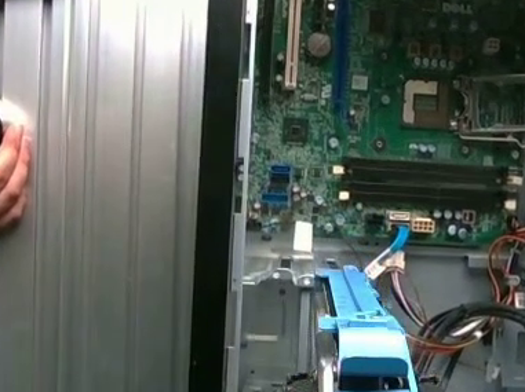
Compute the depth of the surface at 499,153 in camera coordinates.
17.6 inches
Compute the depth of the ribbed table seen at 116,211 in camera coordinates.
19.0 inches
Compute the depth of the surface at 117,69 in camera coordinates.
19.0 inches
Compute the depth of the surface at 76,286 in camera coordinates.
19.1 inches
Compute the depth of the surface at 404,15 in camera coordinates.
17.8 inches
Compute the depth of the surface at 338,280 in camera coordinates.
9.5 inches
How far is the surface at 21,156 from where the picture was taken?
18.6 inches
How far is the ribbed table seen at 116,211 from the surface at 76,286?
2.9 inches
